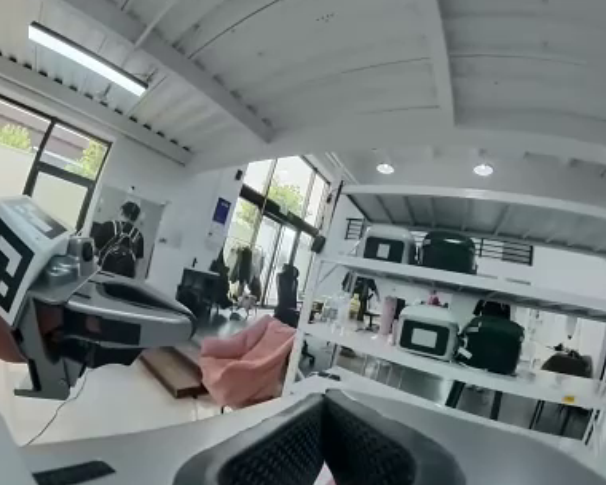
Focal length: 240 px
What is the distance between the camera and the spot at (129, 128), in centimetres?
303.4
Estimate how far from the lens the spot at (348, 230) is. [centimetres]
806.9
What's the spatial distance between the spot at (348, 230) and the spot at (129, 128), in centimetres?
657.1
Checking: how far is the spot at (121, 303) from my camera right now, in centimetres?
18.4
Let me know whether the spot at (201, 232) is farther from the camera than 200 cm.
yes
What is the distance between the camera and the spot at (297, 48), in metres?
1.612
